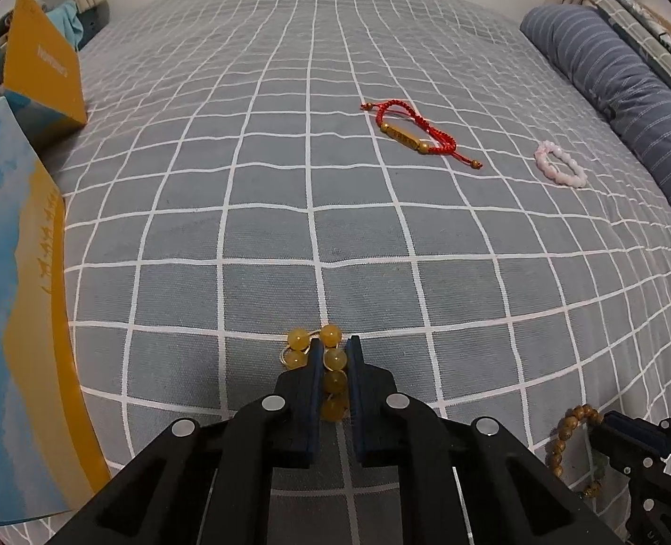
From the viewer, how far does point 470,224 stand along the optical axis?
0.160 meters

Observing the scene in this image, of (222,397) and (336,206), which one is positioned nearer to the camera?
(222,397)

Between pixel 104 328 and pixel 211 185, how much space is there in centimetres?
10.5

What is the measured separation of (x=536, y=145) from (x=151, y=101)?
16.51 inches

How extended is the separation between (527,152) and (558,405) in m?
0.228

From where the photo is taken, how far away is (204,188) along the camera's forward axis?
6.32 inches

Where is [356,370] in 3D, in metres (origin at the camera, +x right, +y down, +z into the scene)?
(0.007, 0.031, 0.088)

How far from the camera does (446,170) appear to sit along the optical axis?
184mm

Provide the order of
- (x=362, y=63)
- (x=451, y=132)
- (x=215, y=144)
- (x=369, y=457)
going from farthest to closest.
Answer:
(x=362, y=63)
(x=451, y=132)
(x=215, y=144)
(x=369, y=457)

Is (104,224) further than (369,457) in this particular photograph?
Yes

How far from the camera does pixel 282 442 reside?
60mm

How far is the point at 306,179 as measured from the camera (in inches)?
6.70

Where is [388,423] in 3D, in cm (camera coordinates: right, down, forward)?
(1.4, 3.9, 6.8)

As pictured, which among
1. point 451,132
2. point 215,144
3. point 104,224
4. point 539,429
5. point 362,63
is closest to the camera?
point 539,429

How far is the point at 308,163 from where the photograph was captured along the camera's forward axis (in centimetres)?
17.8

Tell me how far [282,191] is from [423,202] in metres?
0.084

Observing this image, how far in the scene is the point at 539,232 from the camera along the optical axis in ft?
0.536

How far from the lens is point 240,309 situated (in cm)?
12.8

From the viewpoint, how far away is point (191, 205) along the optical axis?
15.3 cm

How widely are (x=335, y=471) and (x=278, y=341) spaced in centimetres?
6.3

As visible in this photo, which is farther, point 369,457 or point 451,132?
point 451,132

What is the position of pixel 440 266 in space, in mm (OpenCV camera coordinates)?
(55, -3, 145)

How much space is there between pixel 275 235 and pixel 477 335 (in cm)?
11.5
